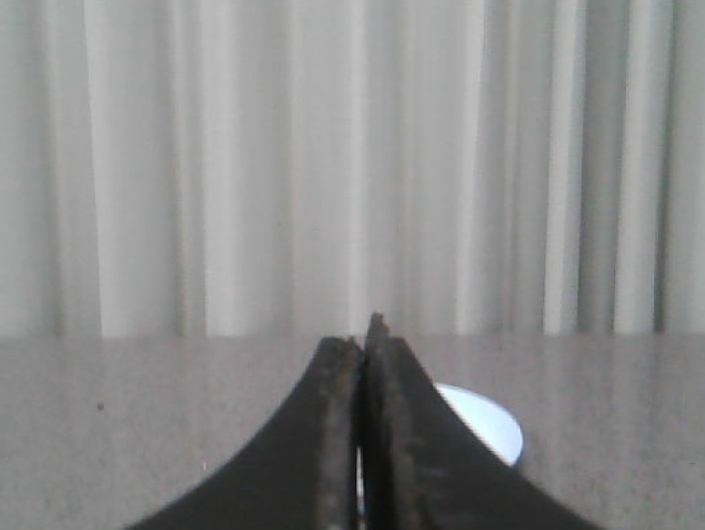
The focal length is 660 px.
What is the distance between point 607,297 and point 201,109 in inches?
21.39

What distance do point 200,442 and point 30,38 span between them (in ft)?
1.764

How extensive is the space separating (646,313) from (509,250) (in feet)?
0.604

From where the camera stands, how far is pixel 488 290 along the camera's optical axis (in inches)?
31.53

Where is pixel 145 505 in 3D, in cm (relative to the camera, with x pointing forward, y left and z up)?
(44.2, 13.5, -15.6)

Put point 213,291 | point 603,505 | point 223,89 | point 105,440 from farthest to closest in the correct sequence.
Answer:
point 213,291 > point 223,89 > point 105,440 > point 603,505

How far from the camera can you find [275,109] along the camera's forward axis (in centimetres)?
76.8

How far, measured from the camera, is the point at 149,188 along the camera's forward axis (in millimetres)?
790

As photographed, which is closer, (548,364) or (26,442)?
(26,442)

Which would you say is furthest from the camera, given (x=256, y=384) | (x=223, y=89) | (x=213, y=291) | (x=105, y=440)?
(x=213, y=291)

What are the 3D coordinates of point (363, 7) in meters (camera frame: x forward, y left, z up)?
(0.729, -0.013, 0.290)

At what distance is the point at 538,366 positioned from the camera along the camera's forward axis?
0.689m

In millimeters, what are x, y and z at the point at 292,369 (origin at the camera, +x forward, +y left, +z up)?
(697, 62, -109)

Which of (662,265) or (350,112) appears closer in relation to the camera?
(350,112)

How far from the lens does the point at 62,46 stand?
770 mm

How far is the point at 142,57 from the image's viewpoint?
762 mm

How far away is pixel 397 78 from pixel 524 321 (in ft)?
1.098

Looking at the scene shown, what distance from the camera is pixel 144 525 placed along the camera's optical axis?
6.3 centimetres

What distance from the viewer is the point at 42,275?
82.4 centimetres

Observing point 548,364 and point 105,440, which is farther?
point 548,364

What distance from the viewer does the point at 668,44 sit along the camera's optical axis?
2.452 feet

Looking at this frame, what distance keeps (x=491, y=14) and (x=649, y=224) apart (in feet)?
1.026

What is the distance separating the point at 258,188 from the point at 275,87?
0.392 feet
